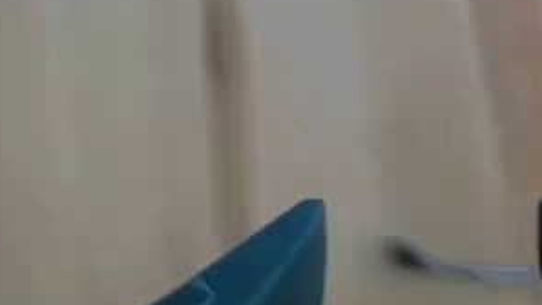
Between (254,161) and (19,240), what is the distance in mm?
60

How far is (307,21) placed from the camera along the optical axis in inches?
7.14

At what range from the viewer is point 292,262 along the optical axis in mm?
79

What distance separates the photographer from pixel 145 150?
166 mm

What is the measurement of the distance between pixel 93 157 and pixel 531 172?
12.9 centimetres

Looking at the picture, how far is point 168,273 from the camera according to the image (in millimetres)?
159

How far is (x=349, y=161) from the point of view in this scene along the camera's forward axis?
17.3 centimetres

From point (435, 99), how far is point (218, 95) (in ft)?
0.219

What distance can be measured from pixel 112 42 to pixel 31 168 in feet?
0.127

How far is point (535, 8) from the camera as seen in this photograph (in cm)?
19.6

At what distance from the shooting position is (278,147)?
17.1 centimetres

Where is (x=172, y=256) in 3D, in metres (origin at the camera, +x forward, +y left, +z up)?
(0.160, 0.024, -0.026)

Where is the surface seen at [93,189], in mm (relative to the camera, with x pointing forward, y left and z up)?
(162, 44, -9)

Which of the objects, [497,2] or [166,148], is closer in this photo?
[166,148]

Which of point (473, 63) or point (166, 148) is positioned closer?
point (166, 148)

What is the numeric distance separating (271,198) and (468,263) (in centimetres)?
6.2

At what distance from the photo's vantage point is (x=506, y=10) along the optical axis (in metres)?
0.193

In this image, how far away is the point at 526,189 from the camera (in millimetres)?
179

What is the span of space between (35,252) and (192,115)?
0.165 feet

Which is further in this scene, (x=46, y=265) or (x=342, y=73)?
(x=342, y=73)

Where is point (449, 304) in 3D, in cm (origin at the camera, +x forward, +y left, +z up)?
(16.7, -5.2, -4.4)
